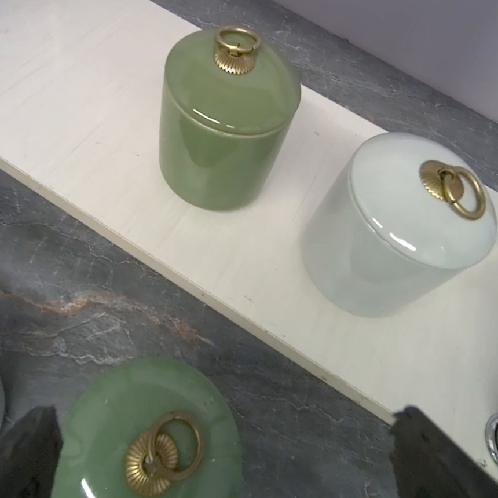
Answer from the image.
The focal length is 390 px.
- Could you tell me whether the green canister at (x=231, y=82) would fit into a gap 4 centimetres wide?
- No.
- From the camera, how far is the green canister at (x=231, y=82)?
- That's 19.5 centimetres.
